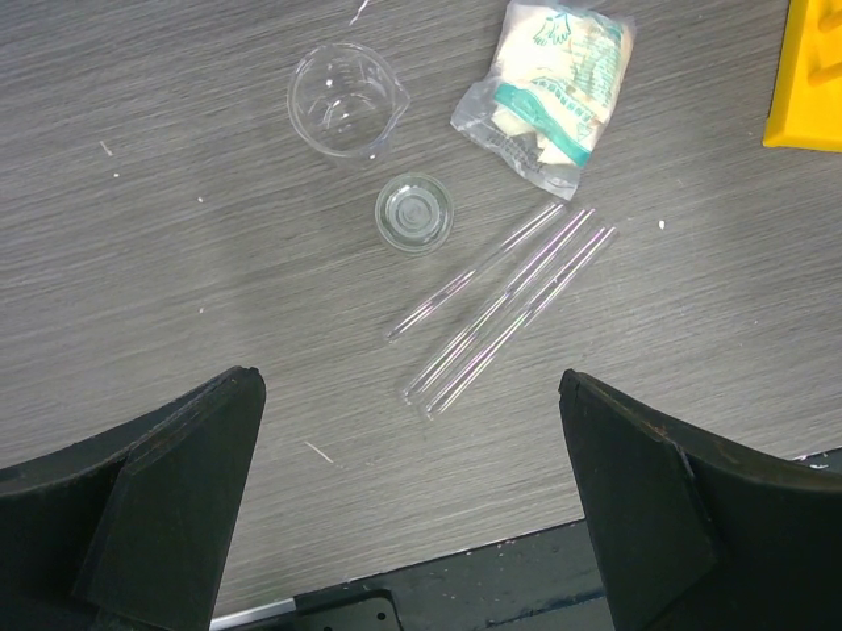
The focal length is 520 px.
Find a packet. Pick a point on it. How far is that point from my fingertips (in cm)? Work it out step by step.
Where the fingertips would meet: at (410, 381), depth ≈ 14.9 cm
Packet: at (540, 111), depth ≈ 30.7 cm
Ahead = object depth - fingertip depth = 30.7 - 14.9 = 15.8 cm
Right of the fingertips ≈ 7.4 cm
Down from the fingertips ≈ -14.2 cm
Total distance = √(ahead² + right² + down²) = √(15.8² + 7.4² + (-14.2)²) = 22.5 cm
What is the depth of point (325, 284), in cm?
34.5
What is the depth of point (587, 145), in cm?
32.1
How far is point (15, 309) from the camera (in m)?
0.342
